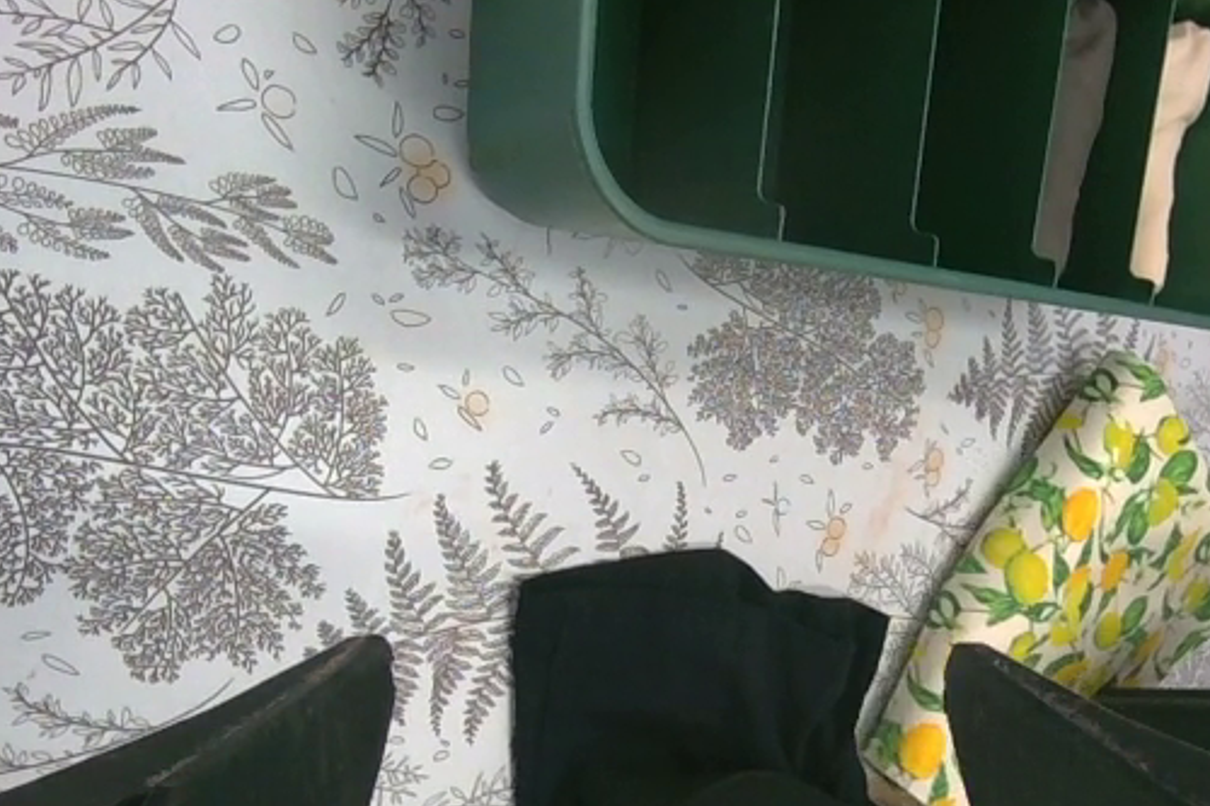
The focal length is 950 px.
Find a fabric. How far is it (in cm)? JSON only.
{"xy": [1191, 61], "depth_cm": 35.1}
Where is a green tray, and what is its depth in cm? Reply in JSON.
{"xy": [799, 110], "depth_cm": 31.3}
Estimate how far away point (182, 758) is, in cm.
9.3
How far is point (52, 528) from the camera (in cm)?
23.2
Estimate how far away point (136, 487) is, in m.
0.240
